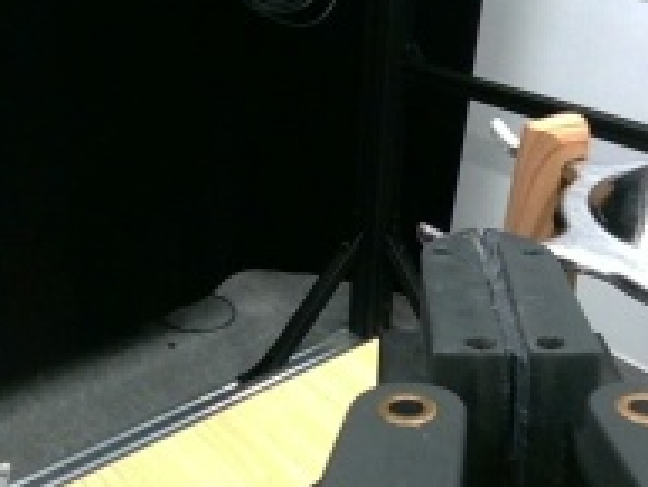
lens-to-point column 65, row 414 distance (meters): 1.5
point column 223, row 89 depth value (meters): 1.6
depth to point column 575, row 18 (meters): 1.5
